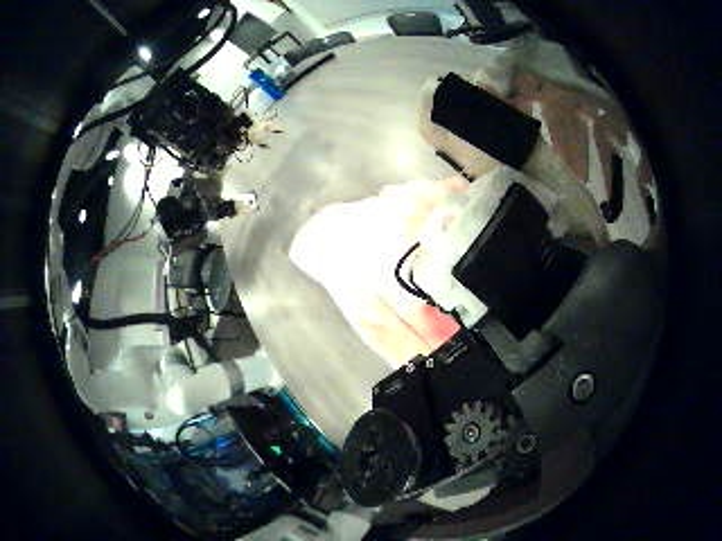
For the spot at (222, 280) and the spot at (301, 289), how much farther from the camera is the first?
33.3 inches
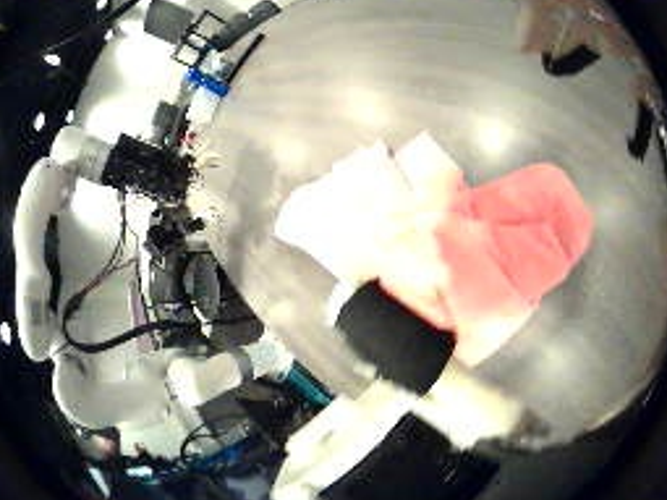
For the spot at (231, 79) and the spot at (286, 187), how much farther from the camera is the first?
10.3 inches
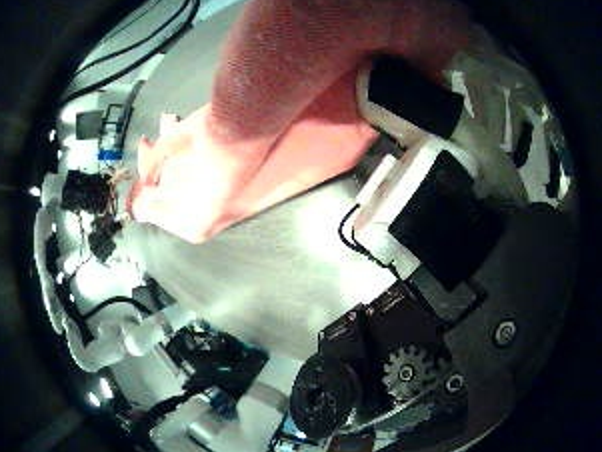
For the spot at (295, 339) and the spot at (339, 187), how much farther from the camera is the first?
2.2 inches
